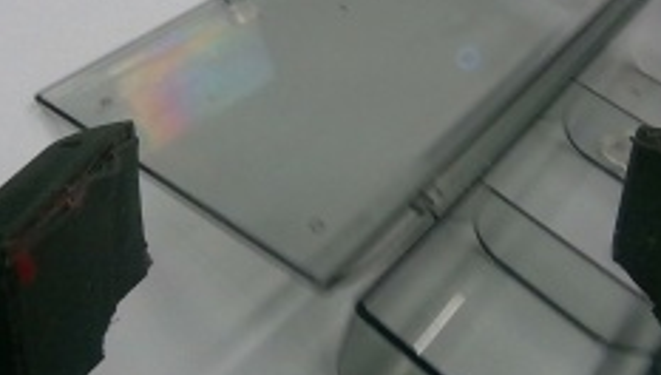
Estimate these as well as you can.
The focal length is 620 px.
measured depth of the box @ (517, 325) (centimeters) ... 17.3
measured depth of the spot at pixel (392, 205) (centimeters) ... 19.1
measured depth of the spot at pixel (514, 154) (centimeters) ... 20.7
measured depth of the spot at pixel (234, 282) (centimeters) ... 17.0
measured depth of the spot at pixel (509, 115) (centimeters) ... 15.8
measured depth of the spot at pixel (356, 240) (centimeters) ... 18.3
